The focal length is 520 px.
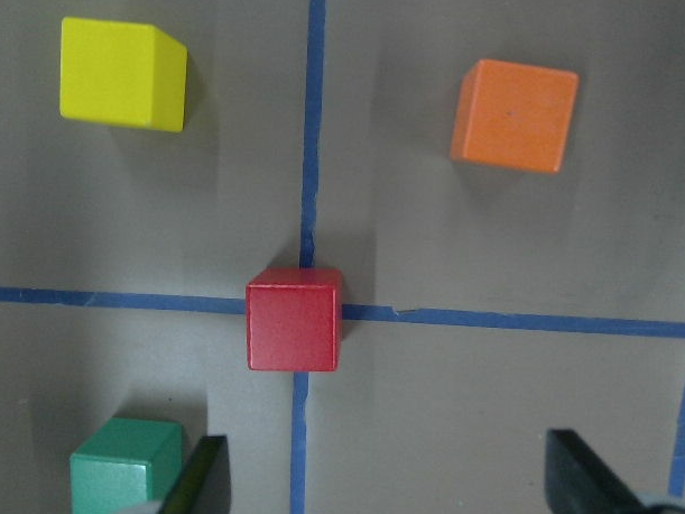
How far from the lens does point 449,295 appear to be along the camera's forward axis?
32.2 centimetres

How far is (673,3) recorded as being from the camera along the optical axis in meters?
0.290

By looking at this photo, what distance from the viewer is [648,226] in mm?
309

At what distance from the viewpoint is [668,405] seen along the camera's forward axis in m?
0.326

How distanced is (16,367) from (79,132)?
0.161 m

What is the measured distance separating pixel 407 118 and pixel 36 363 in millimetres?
286

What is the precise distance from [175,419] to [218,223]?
0.133 metres

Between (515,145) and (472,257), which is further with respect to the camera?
(472,257)

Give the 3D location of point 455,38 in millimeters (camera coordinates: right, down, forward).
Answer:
(65, -125, 299)

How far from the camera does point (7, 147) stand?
323 millimetres

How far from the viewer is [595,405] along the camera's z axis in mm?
328

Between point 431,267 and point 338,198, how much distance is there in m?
0.071

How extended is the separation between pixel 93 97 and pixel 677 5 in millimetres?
322

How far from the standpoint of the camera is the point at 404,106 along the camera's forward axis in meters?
0.306

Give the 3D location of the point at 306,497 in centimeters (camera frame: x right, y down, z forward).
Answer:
(-2.4, 16.1, 34.9)

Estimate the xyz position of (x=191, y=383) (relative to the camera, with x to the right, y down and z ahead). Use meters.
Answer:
(-0.099, 0.082, 0.341)

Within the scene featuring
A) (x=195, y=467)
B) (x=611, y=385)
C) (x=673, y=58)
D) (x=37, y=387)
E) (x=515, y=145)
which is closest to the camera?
(x=195, y=467)

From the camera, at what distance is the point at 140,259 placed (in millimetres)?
329

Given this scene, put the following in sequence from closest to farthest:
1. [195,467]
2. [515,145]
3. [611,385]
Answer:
[195,467]
[515,145]
[611,385]

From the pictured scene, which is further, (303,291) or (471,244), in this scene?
(471,244)

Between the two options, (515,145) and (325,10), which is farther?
(325,10)

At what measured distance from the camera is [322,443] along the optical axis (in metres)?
0.342

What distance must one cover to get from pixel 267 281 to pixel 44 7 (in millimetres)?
212
